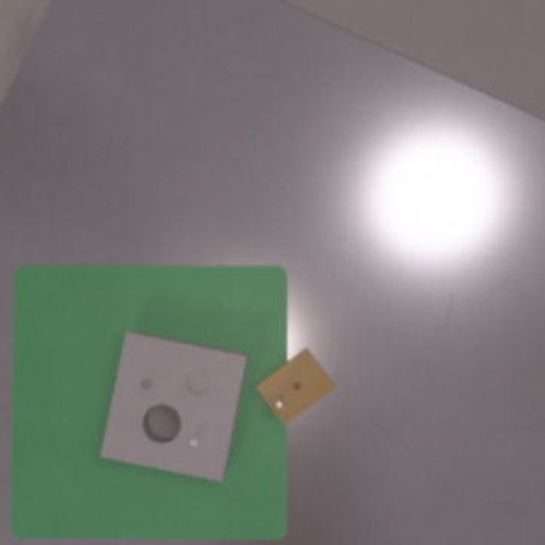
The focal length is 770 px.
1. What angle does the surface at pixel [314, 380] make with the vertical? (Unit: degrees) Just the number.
90
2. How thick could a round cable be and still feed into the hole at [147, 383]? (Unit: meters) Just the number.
0.011
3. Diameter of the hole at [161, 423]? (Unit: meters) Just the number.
0.037
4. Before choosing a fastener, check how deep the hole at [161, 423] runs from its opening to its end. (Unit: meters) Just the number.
0.029
